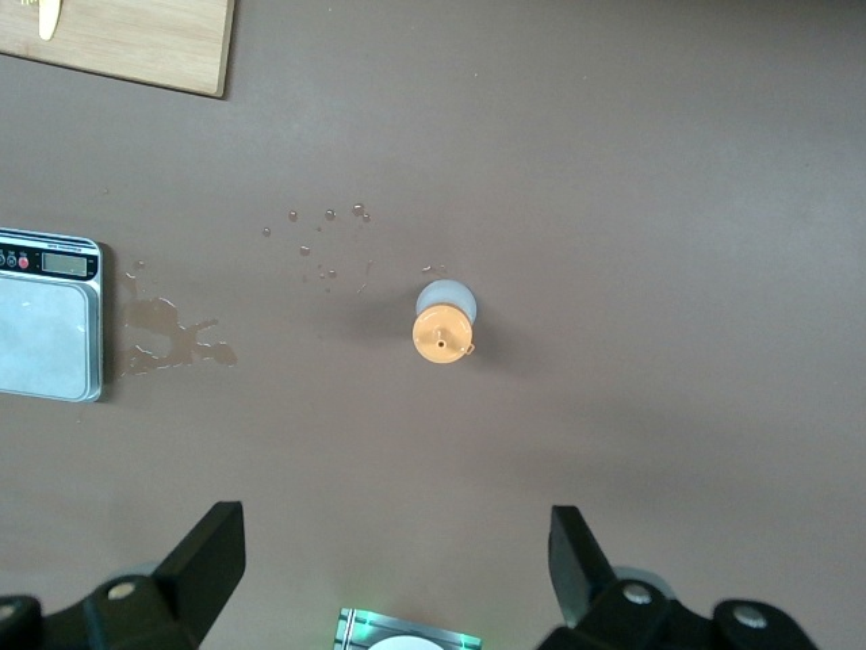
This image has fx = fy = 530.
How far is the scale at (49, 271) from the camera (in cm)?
63.7
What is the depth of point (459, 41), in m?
0.567
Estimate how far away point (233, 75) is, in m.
0.587
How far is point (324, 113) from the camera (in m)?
0.589
